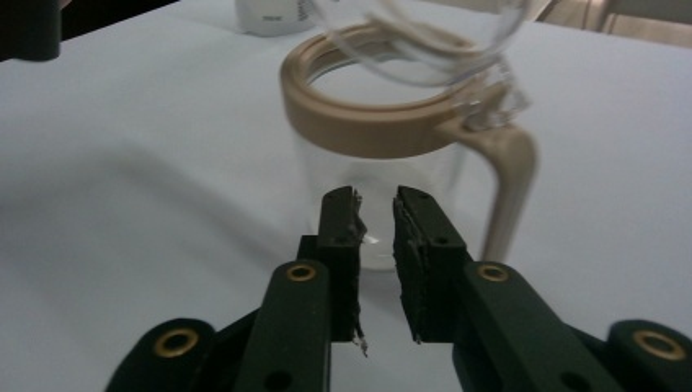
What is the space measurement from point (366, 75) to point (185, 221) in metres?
0.200

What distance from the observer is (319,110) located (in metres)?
0.118

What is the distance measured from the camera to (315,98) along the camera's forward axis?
0.399ft

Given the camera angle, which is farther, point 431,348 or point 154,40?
point 154,40

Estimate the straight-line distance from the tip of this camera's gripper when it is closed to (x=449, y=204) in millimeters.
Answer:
106

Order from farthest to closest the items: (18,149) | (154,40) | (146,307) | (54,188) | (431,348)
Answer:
1. (154,40)
2. (18,149)
3. (54,188)
4. (146,307)
5. (431,348)

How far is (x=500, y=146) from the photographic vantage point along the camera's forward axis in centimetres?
10.7

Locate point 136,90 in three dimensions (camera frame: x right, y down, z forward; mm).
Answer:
(-190, -97, 321)

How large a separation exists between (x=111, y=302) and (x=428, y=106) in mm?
178

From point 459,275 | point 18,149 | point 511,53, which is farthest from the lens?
point 511,53

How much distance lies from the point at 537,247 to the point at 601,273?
0.096ft

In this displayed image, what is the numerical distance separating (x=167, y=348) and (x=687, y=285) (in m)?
0.215

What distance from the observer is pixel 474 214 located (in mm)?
200

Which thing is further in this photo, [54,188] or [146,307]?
[54,188]

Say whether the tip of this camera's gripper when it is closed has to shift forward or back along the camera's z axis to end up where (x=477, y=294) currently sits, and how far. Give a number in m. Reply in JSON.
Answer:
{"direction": "back", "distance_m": 0.046}

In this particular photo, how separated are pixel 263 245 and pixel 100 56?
32.7 cm

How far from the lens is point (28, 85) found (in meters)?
0.334

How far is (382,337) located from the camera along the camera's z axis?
156mm

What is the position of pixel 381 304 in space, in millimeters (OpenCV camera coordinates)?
(17, 51, 167)

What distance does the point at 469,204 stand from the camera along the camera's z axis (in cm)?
20.5

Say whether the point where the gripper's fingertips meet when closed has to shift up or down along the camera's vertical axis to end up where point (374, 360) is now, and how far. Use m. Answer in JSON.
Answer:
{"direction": "down", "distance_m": 0.061}

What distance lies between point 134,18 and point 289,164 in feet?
1.176

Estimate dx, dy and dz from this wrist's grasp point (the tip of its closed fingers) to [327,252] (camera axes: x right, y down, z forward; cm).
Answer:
(-1.3, 0.4, -3.4)

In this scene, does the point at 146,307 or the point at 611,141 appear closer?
the point at 146,307

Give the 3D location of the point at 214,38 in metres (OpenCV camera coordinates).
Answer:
(-0.144, -0.176, 0.392)

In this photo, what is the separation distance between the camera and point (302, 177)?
0.762 ft

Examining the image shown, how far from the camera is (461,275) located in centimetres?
7.5
